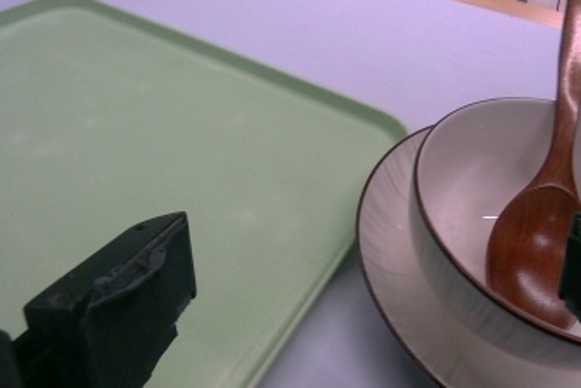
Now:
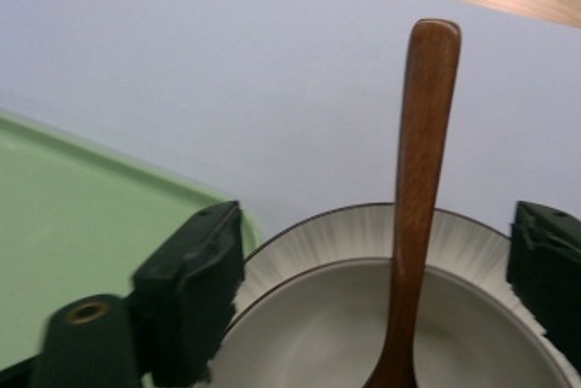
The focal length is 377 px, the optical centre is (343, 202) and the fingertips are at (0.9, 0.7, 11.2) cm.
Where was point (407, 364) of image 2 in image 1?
[568, 163]
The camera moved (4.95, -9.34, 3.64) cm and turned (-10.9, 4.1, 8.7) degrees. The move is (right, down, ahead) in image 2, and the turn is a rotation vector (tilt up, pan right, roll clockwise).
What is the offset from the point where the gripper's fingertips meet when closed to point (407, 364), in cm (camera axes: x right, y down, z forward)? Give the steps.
Match in image 1: (568, 163)
Lens distortion: small
With the camera's turn undone = (568, 163) rotated by (10.9, -4.1, -8.7) degrees = (528, 59)
Shift in y = 59 - 364 = -305 px
Pixels from centre = 59 - 202 = -143 px
Depth = (focal length * move down - pixels from centre * move ahead) / shift = (377 * (-9.34) - (-143) * 3.64) / (-305) = (-3521.18 - (-520.52)) / (-305) = -3000.66 / (-305) = 9.8 cm
Right of the camera = (x - centre x) * depth / focal length = (407 - 343) * 9.8 / 377 = 1.7 cm
Down from the camera = (y - centre y) * depth / focal length = (364 - 202) * 9.8 / 377 = 4.2 cm
Offset = (right, down, depth) - fingertips = (1.7, 4.2, 9.8) - (0.9, 0.7, 11.2) = (0.8, 3.5, -1.4) cm
Between the fingers? no
